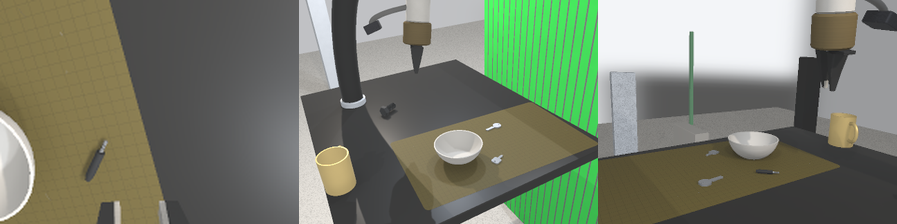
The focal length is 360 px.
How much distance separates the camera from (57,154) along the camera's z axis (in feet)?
1.183

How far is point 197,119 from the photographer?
1.104 feet

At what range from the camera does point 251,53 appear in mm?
310

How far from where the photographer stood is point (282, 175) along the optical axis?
353 mm

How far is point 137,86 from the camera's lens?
327 millimetres

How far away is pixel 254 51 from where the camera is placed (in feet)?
1.015

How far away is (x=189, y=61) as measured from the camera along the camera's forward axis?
0.316 metres

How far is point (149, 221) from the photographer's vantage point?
0.384 meters
